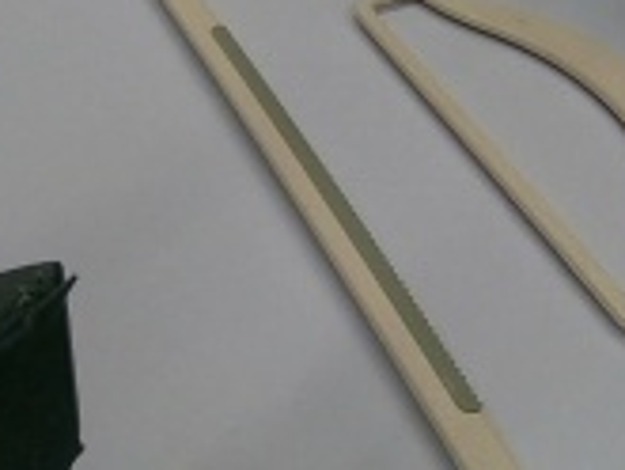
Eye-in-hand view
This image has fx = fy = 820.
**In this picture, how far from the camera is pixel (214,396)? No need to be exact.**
18 cm

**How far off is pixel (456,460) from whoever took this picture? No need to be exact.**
18 cm

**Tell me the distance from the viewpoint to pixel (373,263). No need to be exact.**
21 cm

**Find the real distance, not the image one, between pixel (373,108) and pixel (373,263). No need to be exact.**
6 cm

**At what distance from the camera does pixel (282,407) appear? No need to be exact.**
18 cm

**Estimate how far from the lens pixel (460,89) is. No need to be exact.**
26 cm

